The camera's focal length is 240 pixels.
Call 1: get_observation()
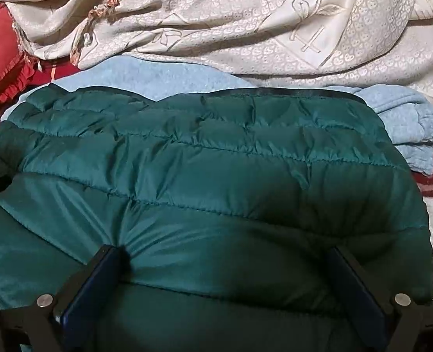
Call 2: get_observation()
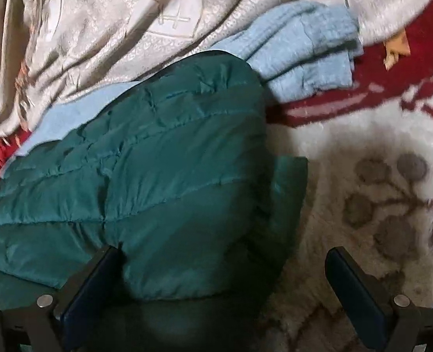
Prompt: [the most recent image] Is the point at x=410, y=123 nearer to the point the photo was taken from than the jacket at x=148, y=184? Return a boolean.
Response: False

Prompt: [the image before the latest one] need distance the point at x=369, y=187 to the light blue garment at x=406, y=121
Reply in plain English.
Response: It comes to 16.9 centimetres.

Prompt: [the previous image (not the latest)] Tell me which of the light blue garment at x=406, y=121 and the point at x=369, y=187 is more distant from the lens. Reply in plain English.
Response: The light blue garment at x=406, y=121 is the farther one.

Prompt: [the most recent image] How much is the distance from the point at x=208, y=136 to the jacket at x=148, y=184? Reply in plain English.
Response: Around 4.1 centimetres, point to point.

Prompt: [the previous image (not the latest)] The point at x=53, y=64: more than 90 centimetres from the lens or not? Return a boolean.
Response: False

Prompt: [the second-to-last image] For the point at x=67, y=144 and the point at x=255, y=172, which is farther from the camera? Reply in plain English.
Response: Probably the point at x=67, y=144.

